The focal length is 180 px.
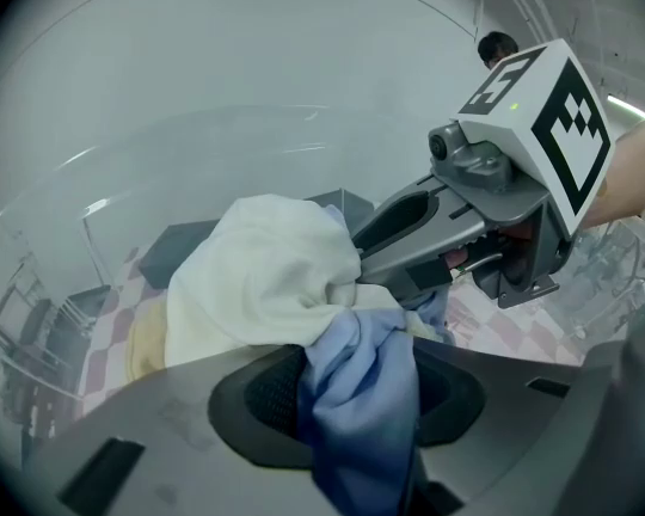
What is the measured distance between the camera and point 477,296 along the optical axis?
0.999 feet

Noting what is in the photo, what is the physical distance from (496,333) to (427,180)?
0.34 meters

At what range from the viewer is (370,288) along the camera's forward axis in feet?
0.34

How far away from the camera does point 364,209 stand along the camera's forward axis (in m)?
0.44

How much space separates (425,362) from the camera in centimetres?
6.3

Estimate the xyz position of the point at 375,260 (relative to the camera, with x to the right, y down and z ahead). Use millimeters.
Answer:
(32, 2, 106)

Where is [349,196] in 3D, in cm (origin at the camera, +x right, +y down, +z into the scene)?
(7.5, -17.5, 48.8)

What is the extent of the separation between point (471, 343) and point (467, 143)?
1.061 ft

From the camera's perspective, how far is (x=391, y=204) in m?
0.14

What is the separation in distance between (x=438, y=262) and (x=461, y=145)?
0.252 feet

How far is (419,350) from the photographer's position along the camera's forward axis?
6.7 cm

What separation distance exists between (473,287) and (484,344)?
0.14m

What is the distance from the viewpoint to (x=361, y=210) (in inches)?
17.36

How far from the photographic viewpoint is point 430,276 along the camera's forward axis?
0.09m

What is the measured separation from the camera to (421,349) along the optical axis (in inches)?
2.63

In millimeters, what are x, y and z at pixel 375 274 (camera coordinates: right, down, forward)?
(31, 10, 103)

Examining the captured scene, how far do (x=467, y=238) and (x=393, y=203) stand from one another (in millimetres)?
75
